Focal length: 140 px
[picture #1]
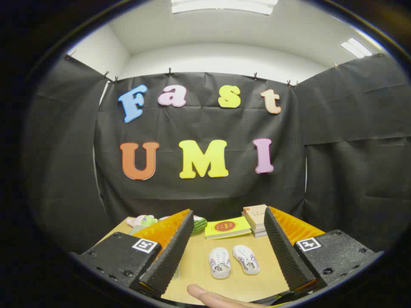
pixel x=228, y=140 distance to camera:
1.083 meters
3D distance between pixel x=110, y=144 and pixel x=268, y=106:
1.444 meters
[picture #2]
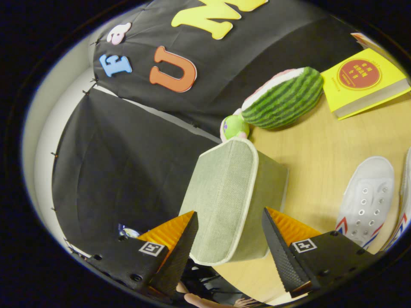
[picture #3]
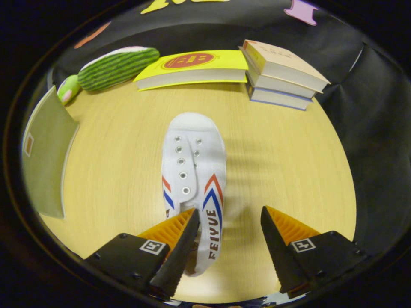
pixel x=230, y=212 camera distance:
0.177 meters
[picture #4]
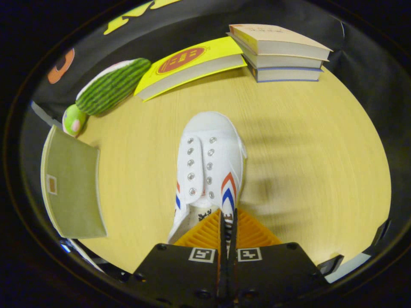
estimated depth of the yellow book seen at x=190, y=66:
0.241 meters
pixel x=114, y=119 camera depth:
0.350 meters
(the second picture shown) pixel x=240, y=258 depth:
0.192 meters
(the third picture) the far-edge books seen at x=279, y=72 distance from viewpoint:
0.213 meters
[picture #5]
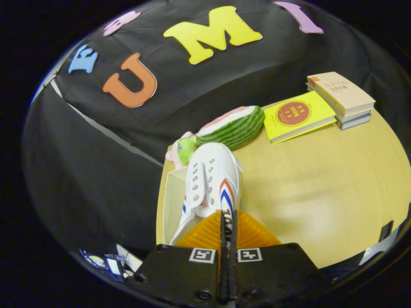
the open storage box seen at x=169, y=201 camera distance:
0.407 meters
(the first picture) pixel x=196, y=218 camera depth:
0.765 meters
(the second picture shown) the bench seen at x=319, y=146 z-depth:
0.245 meters
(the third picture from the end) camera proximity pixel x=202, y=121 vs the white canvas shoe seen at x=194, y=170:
the white canvas shoe seen at x=194, y=170
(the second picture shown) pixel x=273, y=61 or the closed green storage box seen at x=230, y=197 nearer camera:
the closed green storage box seen at x=230, y=197
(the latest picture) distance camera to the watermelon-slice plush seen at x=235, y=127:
0.472 meters
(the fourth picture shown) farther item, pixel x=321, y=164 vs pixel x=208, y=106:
pixel x=208, y=106
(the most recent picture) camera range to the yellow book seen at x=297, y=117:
0.414 meters
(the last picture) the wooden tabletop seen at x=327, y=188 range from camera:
0.277 meters
